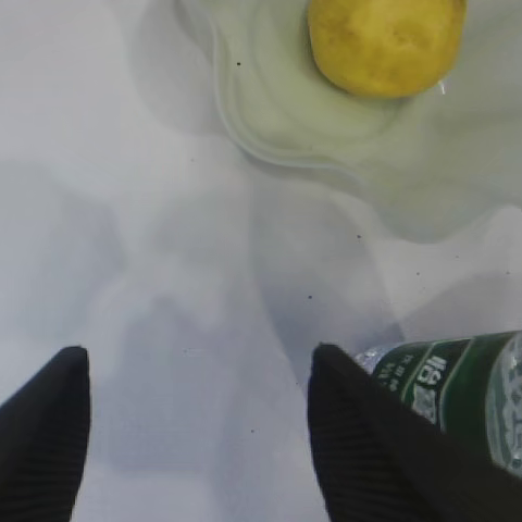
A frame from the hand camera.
- Hit the yellow pear from its left side, as seen in the image: would it move toward the picture's middle?
- No.
- In a Cartesian frame with y pointing up over the image, would subtracting the y of the yellow pear from the y of the bottle at pixel column 471, row 385 give a positive or negative number?
- Negative.
- Should the camera swing left or right to carry the yellow pear away from the centre of the view?
- Left.
